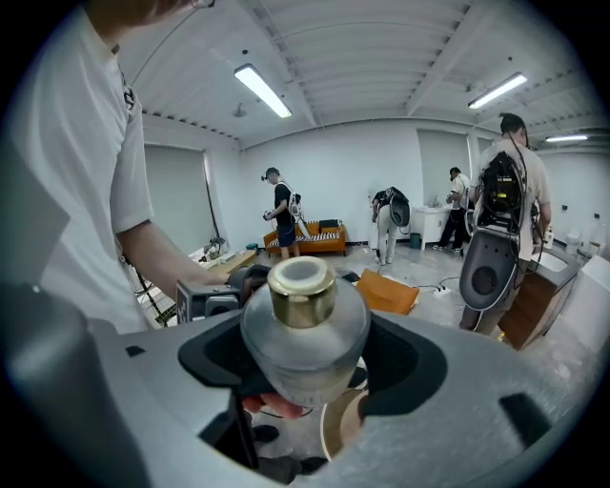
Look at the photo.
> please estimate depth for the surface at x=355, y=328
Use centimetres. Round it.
6 cm
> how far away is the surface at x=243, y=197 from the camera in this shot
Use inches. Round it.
135 in
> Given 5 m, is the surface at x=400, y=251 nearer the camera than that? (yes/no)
yes
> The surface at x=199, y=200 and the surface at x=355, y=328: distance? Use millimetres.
3414 mm
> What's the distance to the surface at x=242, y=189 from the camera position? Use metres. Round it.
3.39 m
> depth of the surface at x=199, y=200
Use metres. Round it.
2.49 m
